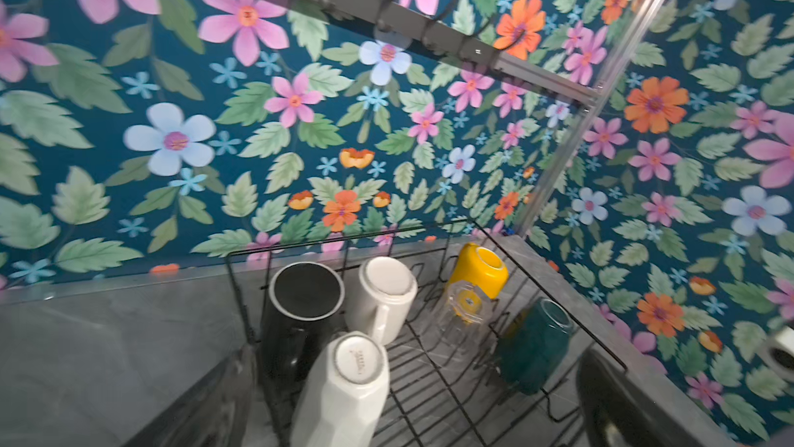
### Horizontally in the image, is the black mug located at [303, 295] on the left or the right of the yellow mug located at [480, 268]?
Left.

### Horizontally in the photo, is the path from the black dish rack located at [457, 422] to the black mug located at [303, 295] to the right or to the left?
Left.

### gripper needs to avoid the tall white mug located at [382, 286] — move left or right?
Right.

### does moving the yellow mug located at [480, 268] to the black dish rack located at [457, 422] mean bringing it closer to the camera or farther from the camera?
Closer.

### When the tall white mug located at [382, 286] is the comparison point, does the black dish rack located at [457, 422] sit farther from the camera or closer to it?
Closer.

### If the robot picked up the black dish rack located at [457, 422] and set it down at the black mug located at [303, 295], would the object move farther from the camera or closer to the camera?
Farther.

